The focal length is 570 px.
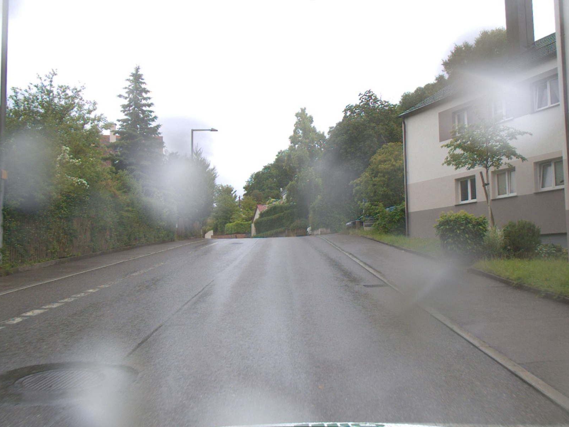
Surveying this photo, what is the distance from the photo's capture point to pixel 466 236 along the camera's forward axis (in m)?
15.4

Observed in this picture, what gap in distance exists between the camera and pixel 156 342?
6985mm

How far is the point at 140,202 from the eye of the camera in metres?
26.9

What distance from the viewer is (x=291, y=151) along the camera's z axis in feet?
247

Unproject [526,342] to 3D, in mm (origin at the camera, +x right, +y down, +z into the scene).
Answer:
(2761, 1398, 6437)

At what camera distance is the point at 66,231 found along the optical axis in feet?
59.6

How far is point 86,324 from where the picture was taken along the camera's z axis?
26.5 ft

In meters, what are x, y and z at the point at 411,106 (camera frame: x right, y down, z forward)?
(6.18, -4.94, 27.55)

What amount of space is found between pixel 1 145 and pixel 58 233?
12.8 feet

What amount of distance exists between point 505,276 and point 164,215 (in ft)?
75.0

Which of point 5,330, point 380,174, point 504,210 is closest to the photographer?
point 5,330

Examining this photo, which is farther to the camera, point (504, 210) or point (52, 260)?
point (504, 210)

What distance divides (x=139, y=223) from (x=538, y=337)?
74.1 feet

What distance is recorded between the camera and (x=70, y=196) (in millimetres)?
18326

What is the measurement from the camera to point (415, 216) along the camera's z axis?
26.7 metres

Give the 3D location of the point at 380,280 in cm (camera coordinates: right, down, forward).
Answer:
(218, 145, 1293)

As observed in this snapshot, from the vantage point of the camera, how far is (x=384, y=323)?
7927mm

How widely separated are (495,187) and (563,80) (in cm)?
725

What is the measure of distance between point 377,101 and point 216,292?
3308 cm

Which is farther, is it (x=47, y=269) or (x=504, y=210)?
(x=504, y=210)

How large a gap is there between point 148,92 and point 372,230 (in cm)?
1511

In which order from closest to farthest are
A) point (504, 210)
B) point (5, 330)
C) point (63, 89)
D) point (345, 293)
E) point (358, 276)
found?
point (5, 330) → point (345, 293) → point (358, 276) → point (504, 210) → point (63, 89)

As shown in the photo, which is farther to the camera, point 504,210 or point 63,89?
point 63,89
